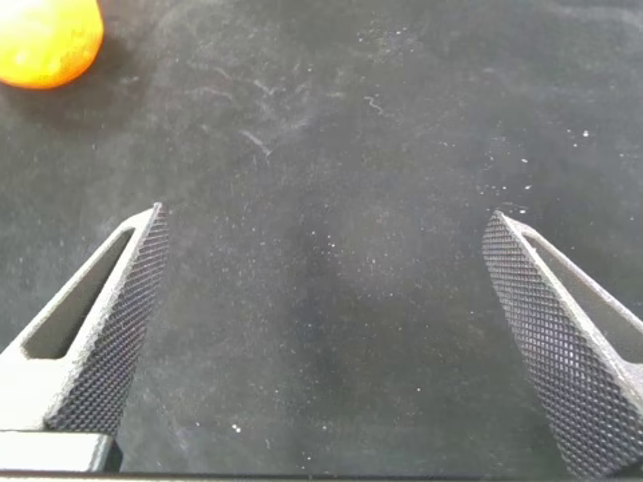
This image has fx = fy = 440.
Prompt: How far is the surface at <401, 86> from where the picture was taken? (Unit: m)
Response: About 0.260 m.

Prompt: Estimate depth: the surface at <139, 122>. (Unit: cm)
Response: About 23.7 cm.

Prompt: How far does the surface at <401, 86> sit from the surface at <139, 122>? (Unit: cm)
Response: About 15.2 cm.

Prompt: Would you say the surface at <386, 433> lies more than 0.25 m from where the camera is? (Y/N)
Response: N.

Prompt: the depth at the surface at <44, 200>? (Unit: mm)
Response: About 215 mm.

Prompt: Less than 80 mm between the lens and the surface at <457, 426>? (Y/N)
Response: N.

